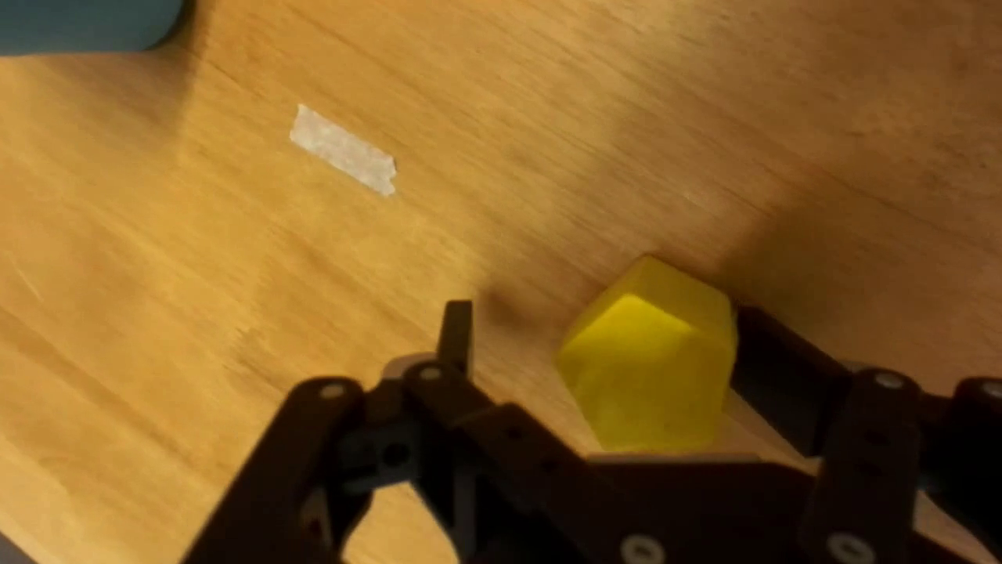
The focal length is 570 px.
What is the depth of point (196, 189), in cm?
22.6
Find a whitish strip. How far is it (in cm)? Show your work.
Pixel: (344, 149)
Edge pixels: (294, 121), (393, 179)
Size in pixels = √((393 − 294)² + (179 − 121)²) = 115 px
True size ≈ 4.2 cm
Depth = focal length × true size / size in pixels = 570 × 4.2 / 115 = 20.8 cm
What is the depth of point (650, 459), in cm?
9.8
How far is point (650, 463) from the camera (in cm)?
9.7
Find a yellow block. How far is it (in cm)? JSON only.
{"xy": [654, 367], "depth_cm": 14.0}
